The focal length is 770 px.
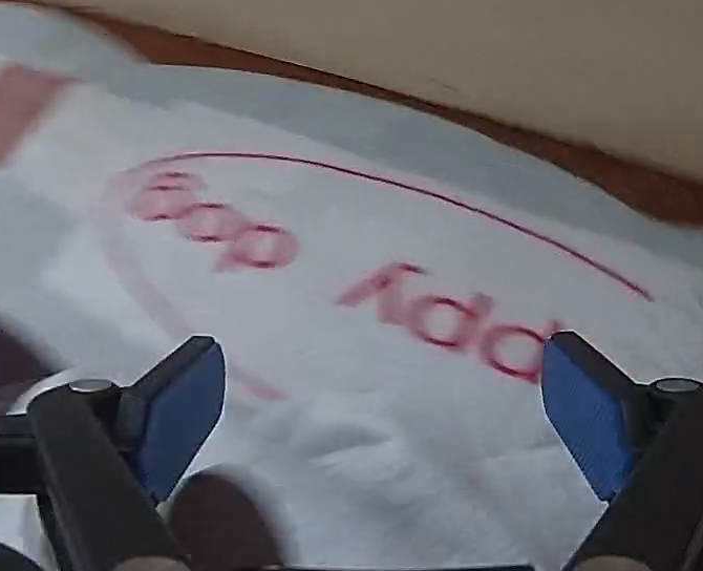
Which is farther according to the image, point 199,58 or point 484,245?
point 199,58

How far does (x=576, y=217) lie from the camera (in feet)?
0.899

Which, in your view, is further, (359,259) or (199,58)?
(199,58)

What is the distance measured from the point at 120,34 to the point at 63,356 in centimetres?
18.8

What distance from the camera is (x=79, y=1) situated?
1.332 ft

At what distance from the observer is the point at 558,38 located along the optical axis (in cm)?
24.7

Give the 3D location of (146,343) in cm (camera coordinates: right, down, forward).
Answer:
(-7.9, 2.3, 29.8)

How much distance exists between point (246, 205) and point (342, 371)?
86 mm

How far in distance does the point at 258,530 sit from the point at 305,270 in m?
0.097

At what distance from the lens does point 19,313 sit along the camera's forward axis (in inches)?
12.79

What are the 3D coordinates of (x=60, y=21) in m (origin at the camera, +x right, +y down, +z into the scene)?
(-0.172, -0.150, 0.423)

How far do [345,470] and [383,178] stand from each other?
0.376 ft

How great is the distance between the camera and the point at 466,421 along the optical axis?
9.84 inches

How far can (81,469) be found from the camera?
0.078 metres

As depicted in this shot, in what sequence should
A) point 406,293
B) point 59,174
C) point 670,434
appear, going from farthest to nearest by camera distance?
1. point 59,174
2. point 406,293
3. point 670,434

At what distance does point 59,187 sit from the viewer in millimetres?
356

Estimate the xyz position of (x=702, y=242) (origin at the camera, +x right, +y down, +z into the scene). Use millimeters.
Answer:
(120, -12, 253)

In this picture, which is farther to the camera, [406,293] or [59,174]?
[59,174]

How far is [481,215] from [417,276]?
3.3 centimetres

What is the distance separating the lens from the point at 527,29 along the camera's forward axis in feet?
0.823

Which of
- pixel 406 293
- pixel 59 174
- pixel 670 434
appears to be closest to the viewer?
pixel 670 434

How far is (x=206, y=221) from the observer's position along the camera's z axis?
32.0cm

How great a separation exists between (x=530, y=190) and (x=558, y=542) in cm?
12.8
